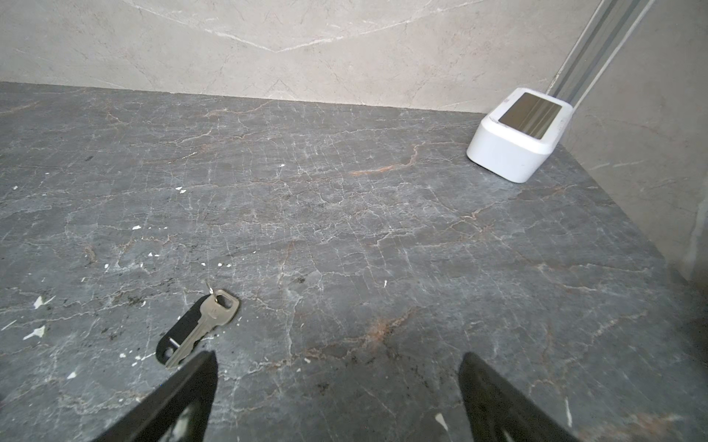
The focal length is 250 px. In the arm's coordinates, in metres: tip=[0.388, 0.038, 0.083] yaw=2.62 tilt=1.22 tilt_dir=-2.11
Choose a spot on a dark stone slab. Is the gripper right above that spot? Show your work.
Dark stone slab: pixel (389, 260)
Going straight down, the gripper lands at: (331, 402)
Gap right in the image ≈ 0.050 m
Gap up in the image ≈ 0.096 m
Image right, in the arm's axes = (cos(yaw), sin(yaw)) = (cos(2.62), sin(2.62)) = (-0.867, 0.498)
Image up, in the arm's axes = (-sin(yaw), cos(yaw)) = (-0.498, -0.867)
Move = gap right × image right + gap up × image up = 0.050 × (-0.867, 0.498) + 0.096 × (-0.498, -0.867) = (-0.091, -0.058) m
Target = tip + move = (0.388, 0.038) + (-0.091, -0.058) = (0.297, -0.020) m
Length of the move = √((-0.091)² + (-0.058)²) = 0.108 m
Lined up (within 0.02 m)? 0.108 ≥ 0.02, so no
